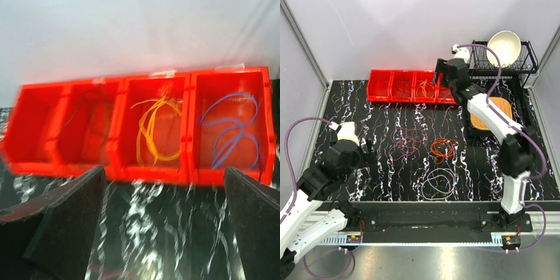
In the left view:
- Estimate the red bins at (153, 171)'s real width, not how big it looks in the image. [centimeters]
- Roughly 18.3 centimeters.
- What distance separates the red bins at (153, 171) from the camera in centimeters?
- Roughly 37.0 centimeters.
